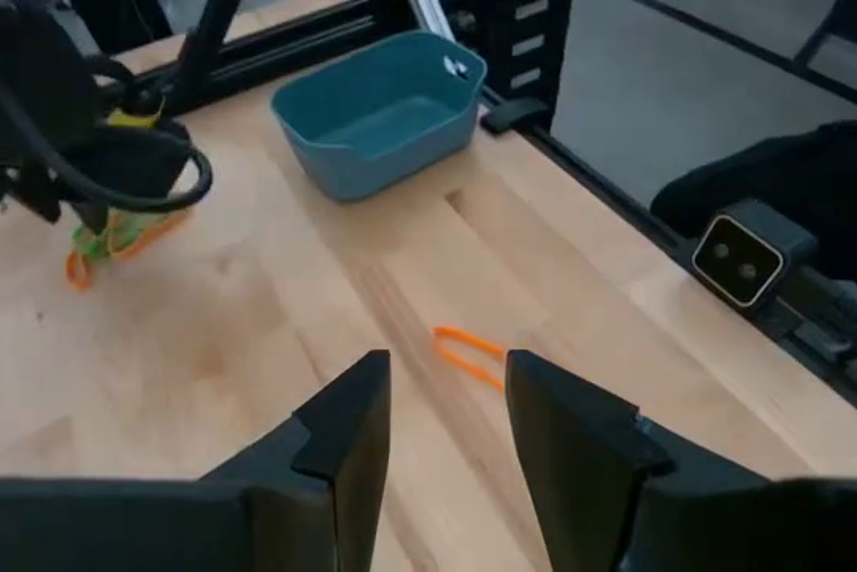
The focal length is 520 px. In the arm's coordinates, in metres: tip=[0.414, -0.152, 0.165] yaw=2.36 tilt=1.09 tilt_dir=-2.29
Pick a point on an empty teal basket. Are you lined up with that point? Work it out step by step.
Empty teal basket: at (378, 108)
Where the gripper would land if it went straight down: below the image
Gap right in the image ≈ -0.050 m
Gap up in the image ≈ 0.363 m
Image right, in the arm's axes = (cos(yaw), sin(yaw)) = (cos(2.36), sin(2.36)) = (-0.710, 0.704)
Image up, in the arm's axes = (-sin(yaw), cos(yaw)) = (-0.704, -0.710)
Move = gap right × image right + gap up × image up = -0.050 × (-0.710, 0.704) + 0.363 × (-0.704, -0.710) = (-0.220, -0.293) m
New position = tip + move = (0.414, -0.152) + (-0.220, -0.293) = (0.194, -0.445) m
Length of the move = √((-0.220)² + (-0.293)²) = 0.366 m
Lined up (within 0.02 m)? 0.366 ≥ 0.02, so no
